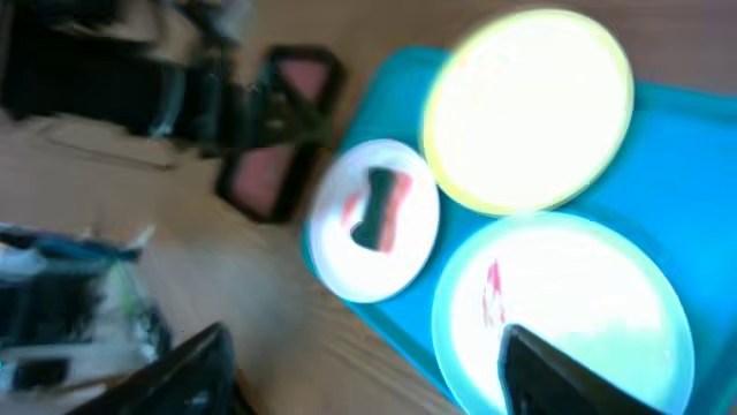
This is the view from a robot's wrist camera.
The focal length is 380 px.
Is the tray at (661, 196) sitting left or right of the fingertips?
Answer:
right
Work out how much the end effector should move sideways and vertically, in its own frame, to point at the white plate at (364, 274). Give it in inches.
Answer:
left by 0.1 in, down by 6.8 in
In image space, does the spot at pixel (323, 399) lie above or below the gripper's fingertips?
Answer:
below
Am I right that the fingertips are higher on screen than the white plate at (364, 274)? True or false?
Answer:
false
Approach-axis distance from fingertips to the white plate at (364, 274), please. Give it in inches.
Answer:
10.9 in
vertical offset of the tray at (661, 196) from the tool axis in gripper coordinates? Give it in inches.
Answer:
down by 1.4 in
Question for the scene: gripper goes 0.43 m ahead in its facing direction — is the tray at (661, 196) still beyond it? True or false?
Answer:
false
